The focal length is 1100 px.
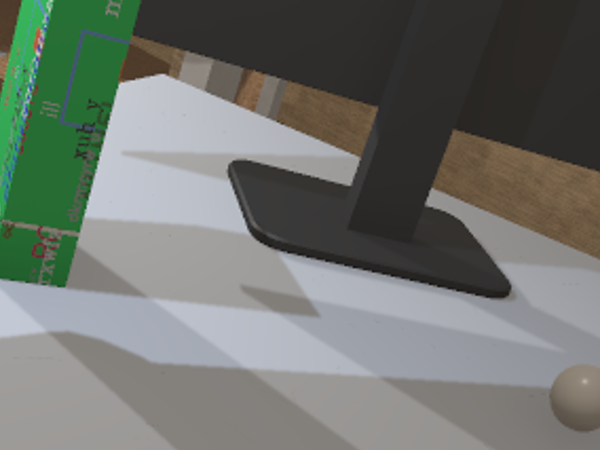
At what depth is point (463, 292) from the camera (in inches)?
33.39

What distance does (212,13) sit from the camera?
811mm

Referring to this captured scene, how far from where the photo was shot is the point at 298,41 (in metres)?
0.830

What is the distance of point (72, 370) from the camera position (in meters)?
0.563

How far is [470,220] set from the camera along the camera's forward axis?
1037mm

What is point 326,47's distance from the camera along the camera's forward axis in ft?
2.740

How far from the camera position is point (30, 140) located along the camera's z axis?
0.604 metres

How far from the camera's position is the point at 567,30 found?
864 mm
